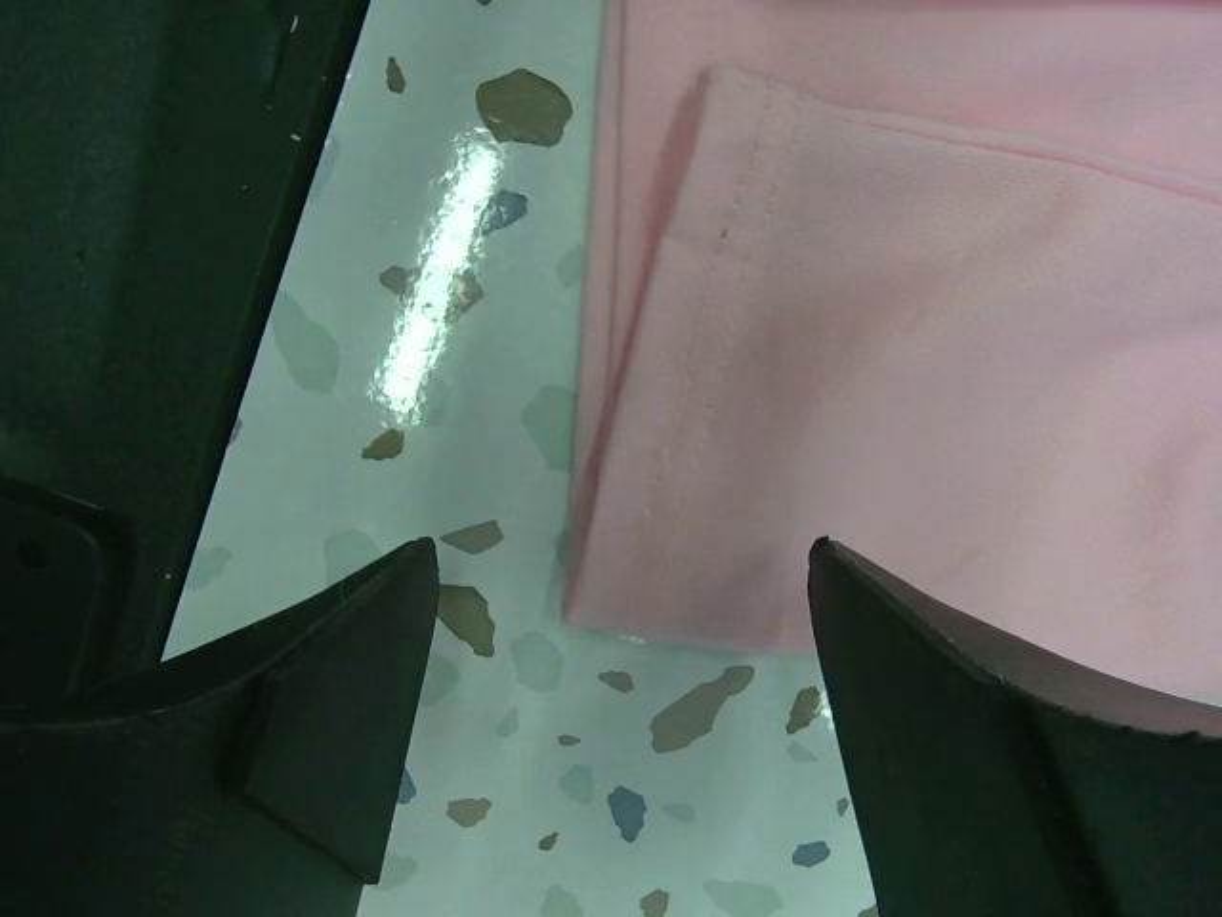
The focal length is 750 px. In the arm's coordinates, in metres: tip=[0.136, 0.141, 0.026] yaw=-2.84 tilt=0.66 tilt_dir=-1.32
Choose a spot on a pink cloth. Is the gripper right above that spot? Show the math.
Pink cloth: pixel (905, 277)
Where the gripper would land: (616, 529)
Gap right in the image ≈ 0.062 m
Gap up in the image ≈ 0.056 m
Image right, in the arm's axes = (cos(yaw), sin(yaw)) = (cos(-2.84), sin(-2.84)) = (-0.955, -0.297)
Image up, in the arm's axes = (-sin(yaw), cos(yaw)) = (0.297, -0.955)
Move = gap right * image right + gap up * image up = 0.062 * (-0.955, -0.297) + 0.056 * (0.297, -0.955) = (-0.043, -0.072) m
Goal = tip + move = (0.136, 0.141) + (-0.043, -0.072) = (0.093, 0.069) m
Distance to move = sqrt((-0.043)^2 + (-0.072)^2) = 0.084 m
Lined up (within 0.02 m)? 0.084 >= 0.02, so no
